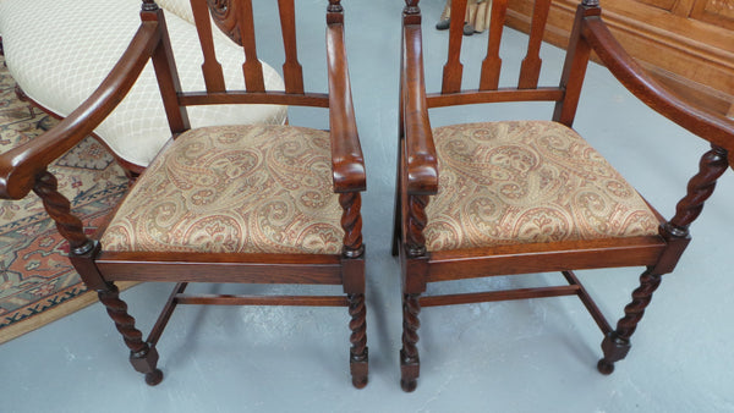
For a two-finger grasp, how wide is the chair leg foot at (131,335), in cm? 4.4cm.
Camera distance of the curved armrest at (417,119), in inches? 44.3in.
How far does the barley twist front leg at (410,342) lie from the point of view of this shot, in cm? 138.5cm.
